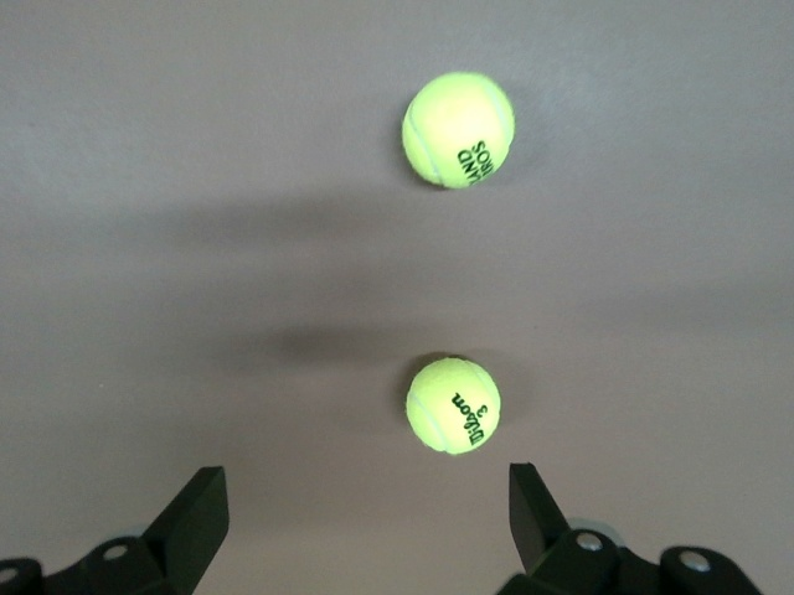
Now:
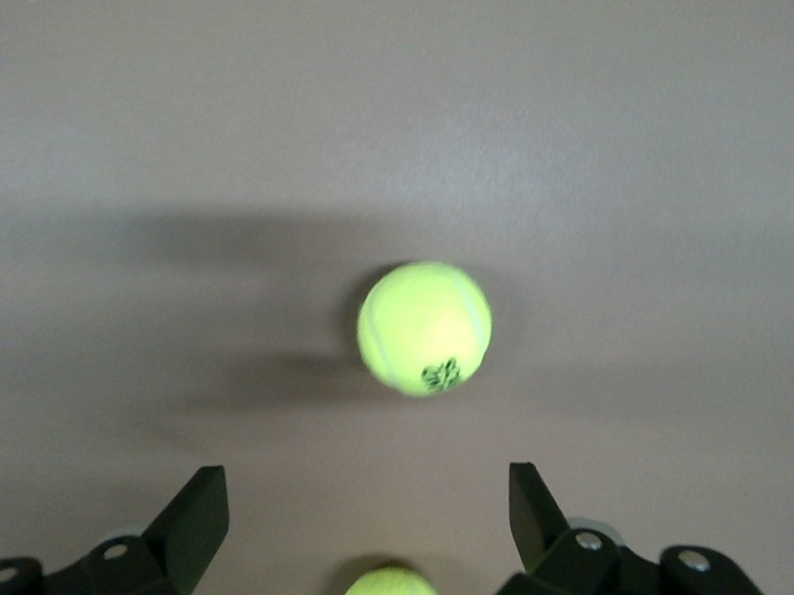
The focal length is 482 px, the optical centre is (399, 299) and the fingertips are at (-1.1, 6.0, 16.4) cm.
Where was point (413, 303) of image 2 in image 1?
[445, 97]
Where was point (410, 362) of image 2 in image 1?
[446, 147]
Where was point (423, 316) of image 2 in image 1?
[454, 106]
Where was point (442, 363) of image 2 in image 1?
[473, 146]
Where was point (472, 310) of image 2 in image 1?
[495, 99]
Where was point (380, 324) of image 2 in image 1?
[419, 120]
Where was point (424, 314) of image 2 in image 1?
[455, 104]
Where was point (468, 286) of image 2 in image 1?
[491, 84]
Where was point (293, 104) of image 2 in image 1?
out of view
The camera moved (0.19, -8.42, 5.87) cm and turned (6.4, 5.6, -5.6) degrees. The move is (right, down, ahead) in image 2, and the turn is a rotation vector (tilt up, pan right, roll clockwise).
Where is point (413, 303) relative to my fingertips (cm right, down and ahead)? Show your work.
In image 1: (445, 97)
Lens distortion: small
With the camera's turn undone = (445, 97) rotated by (-6.4, -5.6, 5.6) degrees = (413, 162)
Disparity in y = 162 - 303 = -141 px
Pixels from centre = 162 - 299 = -137 px
Depth = (focal length * move down - pixels from centre * move ahead) / disparity = (482 * (-8.42) - (-137) * 5.87) / (-141) = (-4058.44 - (-804.19)) / (-141) = -3254.25 / (-141) = 23.1 cm
Right of the camera = (x - centre x) * depth / focal length = (413 - 399) * 23.1 / 482 = 0.7 cm
Down from the camera = (y - centre y) * depth / focal length = (303 - 299) * 23.1 / 482 = 0.2 cm
From the fingertips = (right, down, depth) - fingertips = (0.7, 0.2, 23.1) - (-1.1, 6.0, 16.4) = (1.8, -5.8, 6.7) cm
If I closed now, would that point be between the fingertips? no
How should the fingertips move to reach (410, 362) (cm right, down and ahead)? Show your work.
In image 1: (446, 147)
Lens distortion: small
With the camera's turn undone = (446, 147) rotated by (-6.4, -5.6, 5.6) degrees = (410, 208)
Disparity in y = 208 - 362 = -154 px
Pixels from centre = 208 - 299 = -91 px
Depth = (focal length * move down - pixels from centre * move ahead) / disparity = (482 * (-8.42) - (-91) * 5.87) / (-154) = (-4058.44 - (-534.17)) / (-154) = -3524.27 / (-154) = 22.9 cm
Right of the camera = (x - centre x) * depth / focal length = (410 - 399) * 22.9 / 482 = 0.5 cm
Down from the camera = (y - centre y) * depth / focal length = (362 - 299) * 22.9 / 482 = 3.0 cm
From the fingertips = (right, down, depth) - fingertips = (0.5, 3.0, 22.9) - (-1.1, 6.0, 16.4) = (1.6, -3.0, 6.5) cm
If I closed now, would that point be between the fingertips? no
